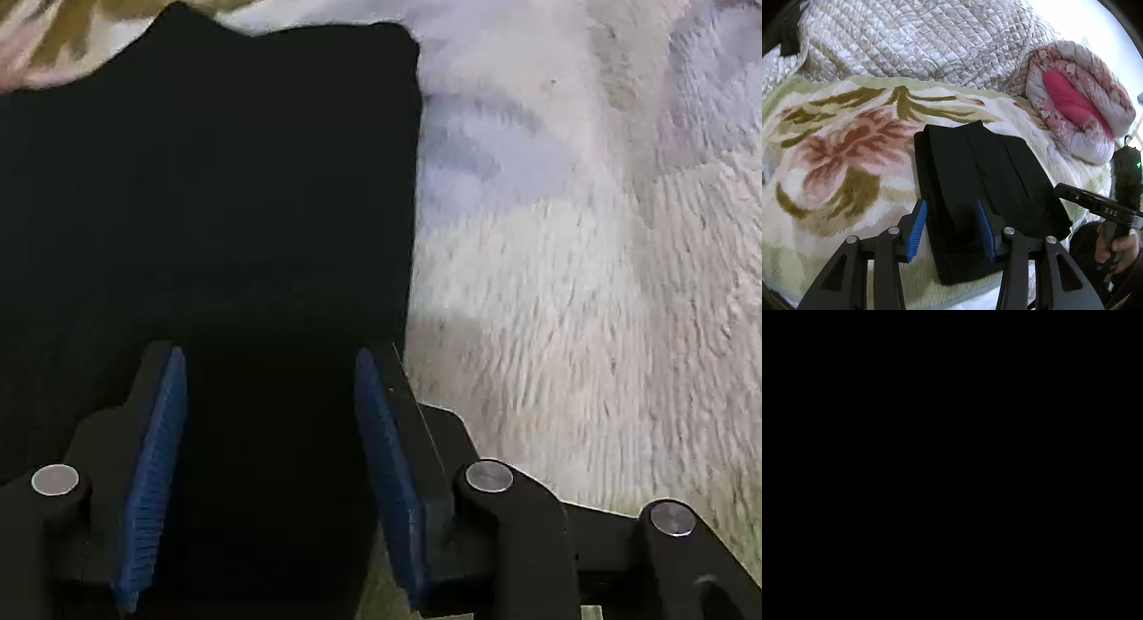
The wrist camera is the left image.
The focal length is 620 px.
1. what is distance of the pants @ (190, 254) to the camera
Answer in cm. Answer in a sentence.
The pants @ (190, 254) appears at a camera distance of 16.2 centimetres.
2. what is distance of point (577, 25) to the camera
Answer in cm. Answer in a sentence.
Point (577, 25) appears at a camera distance of 19.3 centimetres.
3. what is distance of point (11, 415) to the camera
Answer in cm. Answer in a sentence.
Point (11, 415) appears at a camera distance of 14.5 centimetres.
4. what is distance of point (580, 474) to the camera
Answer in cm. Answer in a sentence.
Point (580, 474) appears at a camera distance of 13.4 centimetres.
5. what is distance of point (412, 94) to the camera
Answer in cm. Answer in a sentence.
Point (412, 94) appears at a camera distance of 17.7 centimetres.
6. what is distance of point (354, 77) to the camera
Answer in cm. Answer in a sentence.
Point (354, 77) appears at a camera distance of 18.3 centimetres.
